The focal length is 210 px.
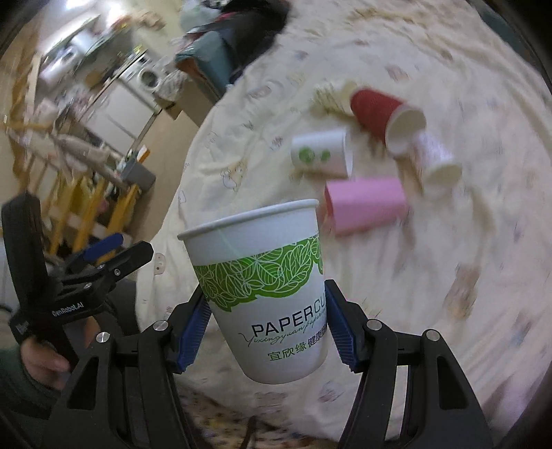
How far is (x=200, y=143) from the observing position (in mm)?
400

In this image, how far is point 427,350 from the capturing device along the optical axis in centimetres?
5.3

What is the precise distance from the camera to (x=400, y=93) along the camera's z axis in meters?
0.289

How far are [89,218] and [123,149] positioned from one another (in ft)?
3.804

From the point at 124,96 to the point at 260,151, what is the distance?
2578 millimetres

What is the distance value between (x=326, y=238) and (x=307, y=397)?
20.5 cm

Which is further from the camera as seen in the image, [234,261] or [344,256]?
[344,256]

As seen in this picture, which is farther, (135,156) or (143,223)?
(135,156)

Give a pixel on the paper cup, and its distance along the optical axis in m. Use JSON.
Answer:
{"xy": [262, 286], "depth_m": 0.081}

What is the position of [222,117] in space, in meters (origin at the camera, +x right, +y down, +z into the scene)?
(-0.097, -0.240, 0.406)

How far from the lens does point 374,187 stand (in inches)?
8.74

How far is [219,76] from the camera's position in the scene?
1.585 ft

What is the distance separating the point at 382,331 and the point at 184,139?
1.792 m

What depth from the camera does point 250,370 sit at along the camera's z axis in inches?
3.61

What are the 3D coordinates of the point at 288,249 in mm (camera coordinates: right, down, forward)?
(8, 8, 82)

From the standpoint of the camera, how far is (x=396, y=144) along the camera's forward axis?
0.243m

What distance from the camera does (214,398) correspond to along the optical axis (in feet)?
0.722

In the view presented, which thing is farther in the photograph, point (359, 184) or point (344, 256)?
point (344, 256)
